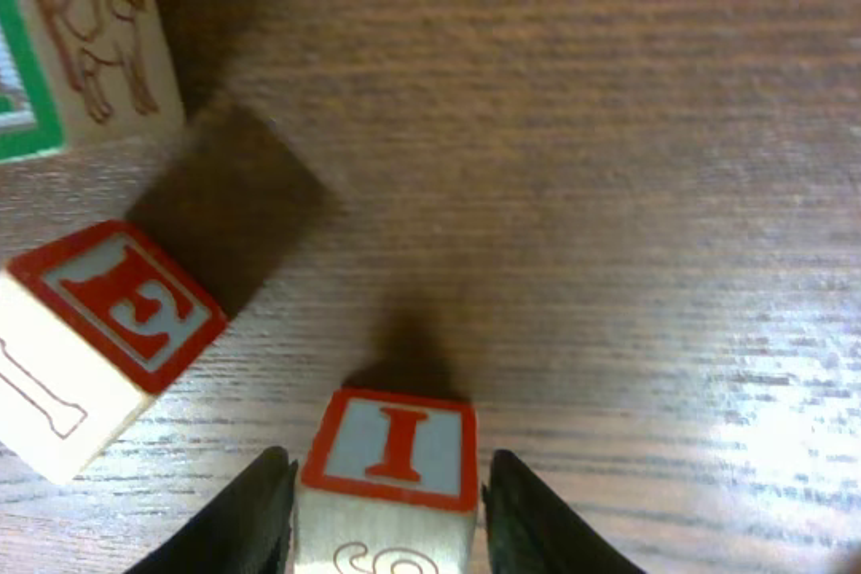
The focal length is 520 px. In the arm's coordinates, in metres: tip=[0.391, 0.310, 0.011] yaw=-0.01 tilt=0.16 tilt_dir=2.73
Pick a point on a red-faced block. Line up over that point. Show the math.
Red-faced block: pixel (91, 324)
Spot straight below the gripper: (385, 475)
Offset right in the image ≈ -0.044 m
Offset up in the image ≈ 0.032 m
Image right, in the arm's axes = (cos(yaw), sin(yaw)) = (cos(-0.01), sin(-0.01)) = (1.000, -0.010)
Image up, in the arm's axes = (-sin(yaw), cos(yaw)) = (0.010, 1.000)
Move = offset right * image right + offset up * image up = -0.044 * (1.000, -0.010) + 0.032 * (0.010, 1.000) = (-0.044, 0.032) m
Target = tip + move = (0.391, 0.310) + (-0.044, 0.032) = (0.347, 0.342) m
Length of the move = sqrt((-0.044)^2 + 0.032^2) = 0.054 m
Lined up to begin with (within 0.02 m)? 0.054 >= 0.02, so no
